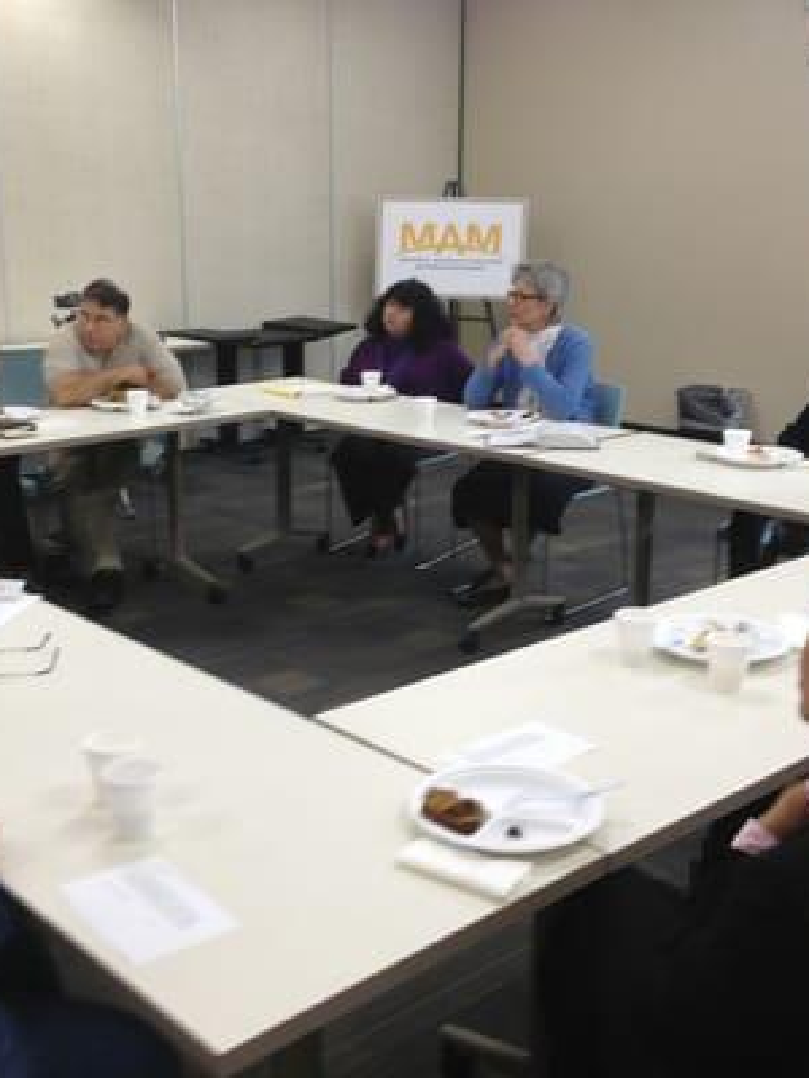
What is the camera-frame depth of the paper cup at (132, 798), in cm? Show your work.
Opposite edges: (129, 755), (126, 842)
Real size parallel to the image plane ≈ 10.7 cm
Apparent size = √((129 - 126)² + (842 - 755)²) = 87 px
Focal length ≈ 1280 px
Distance from the camera = focal length × real size / apparent size = 1280 × 10.7 / 87 = 157.4 cm
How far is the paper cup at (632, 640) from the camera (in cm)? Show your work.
Opposite edges: (634, 607), (634, 665)
Real size parallel to the image plane ≈ 10.0 cm
Apparent size = 665 - 607 = 58 px
Distance from the camera = focal length × real size / apparent size = 1280 × 10.0 / 58 = 220.7 cm
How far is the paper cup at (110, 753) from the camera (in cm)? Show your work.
Opposite edges: (101, 731), (101, 800)
Real size parallel to the image plane ≈ 9.0 cm
Apparent size = 800 - 731 = 69 px
Distance from the camera = focal length × real size / apparent size = 1280 × 9.0 / 69 = 167.0 cm
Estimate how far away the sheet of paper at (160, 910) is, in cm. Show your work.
Opposite edges: (63, 886), (236, 924)
Real size parallel to the image plane ≈ 19.9 cm
Apparent size = √((236 - 63)² + (924 - 886)²) = 177 px
Distance from the camera = focal length × real size / apparent size = 1280 × 19.9 / 177 = 143.9 cm
